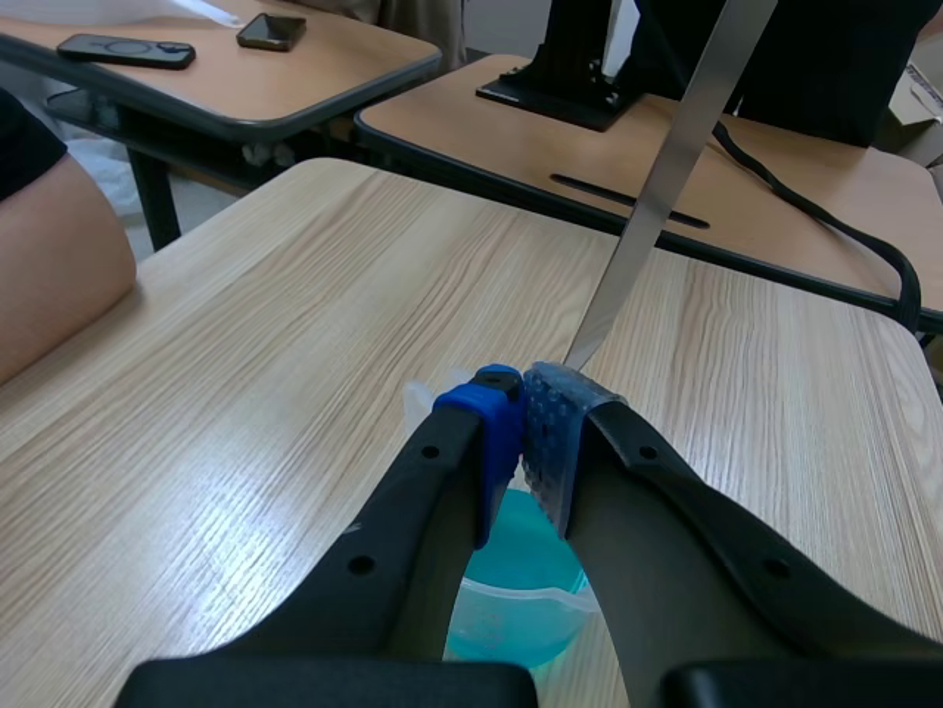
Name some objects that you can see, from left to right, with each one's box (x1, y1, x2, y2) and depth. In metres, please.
black smartphone: [56, 34, 196, 71], 0.749 m
black smartphone: [237, 13, 306, 52], 0.884 m
teal plastic cup: [448, 490, 598, 668], 0.192 m
black monitor stand: [476, 0, 638, 131], 0.816 m
black cable: [637, 0, 921, 332], 0.514 m

